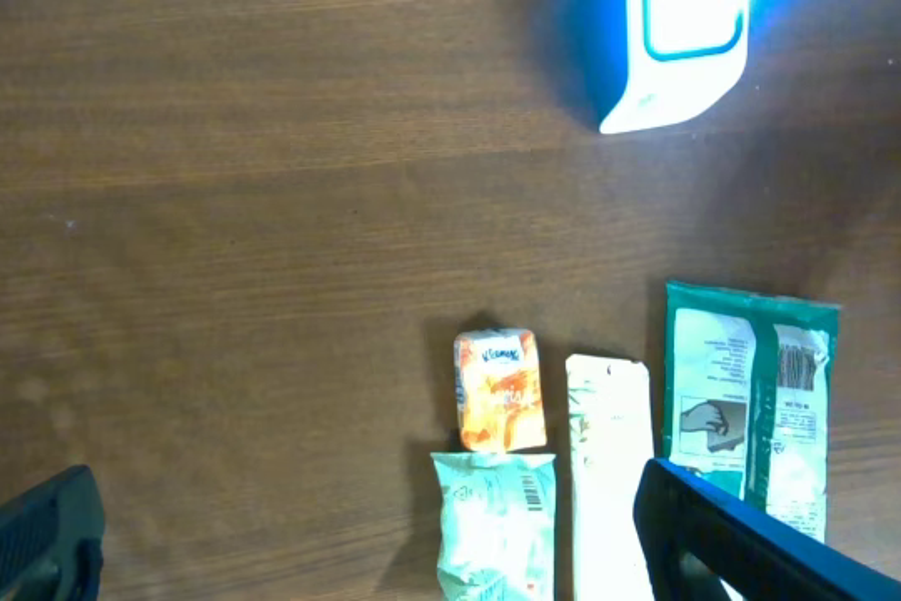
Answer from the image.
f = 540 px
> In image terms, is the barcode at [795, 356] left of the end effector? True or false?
false
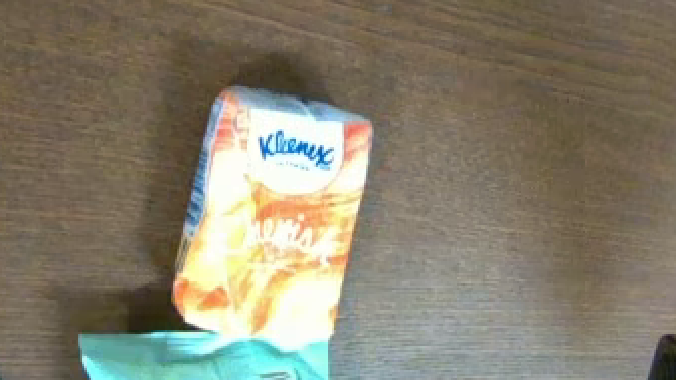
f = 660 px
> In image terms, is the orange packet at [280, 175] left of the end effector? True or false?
true
